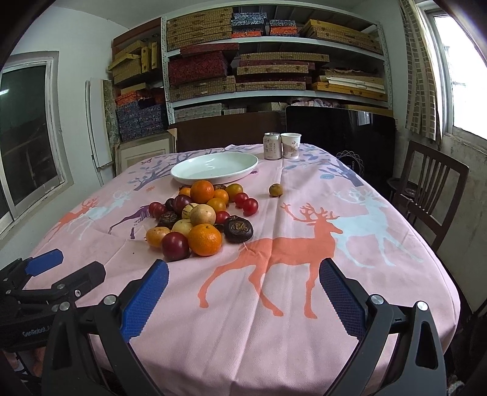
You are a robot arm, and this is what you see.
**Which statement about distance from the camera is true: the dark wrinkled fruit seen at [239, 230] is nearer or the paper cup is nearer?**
The dark wrinkled fruit is nearer.

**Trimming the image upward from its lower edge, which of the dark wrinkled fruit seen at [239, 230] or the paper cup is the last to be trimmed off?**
The paper cup.

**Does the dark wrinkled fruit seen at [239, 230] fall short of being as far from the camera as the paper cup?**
Yes.

